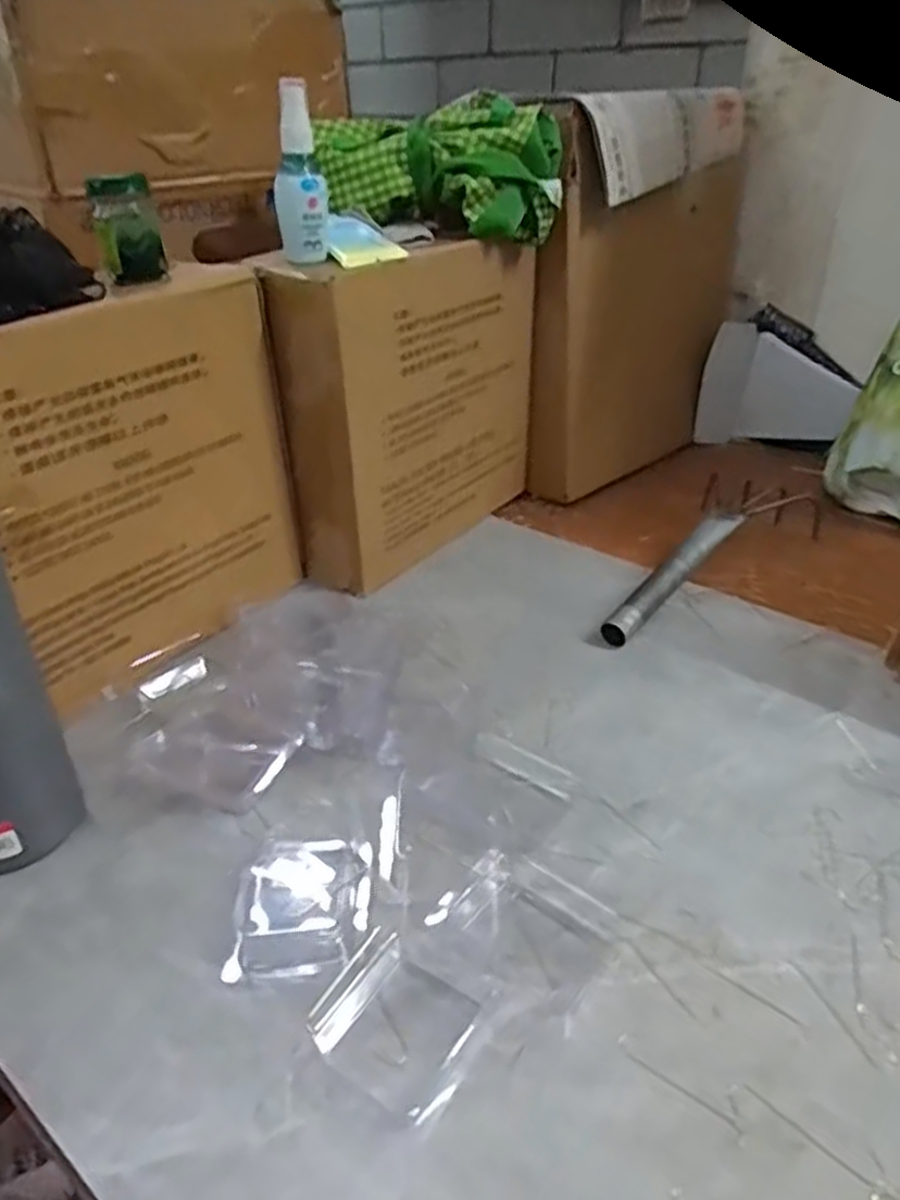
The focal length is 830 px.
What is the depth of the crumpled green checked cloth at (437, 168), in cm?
71.5
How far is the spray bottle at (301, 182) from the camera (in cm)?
61.5
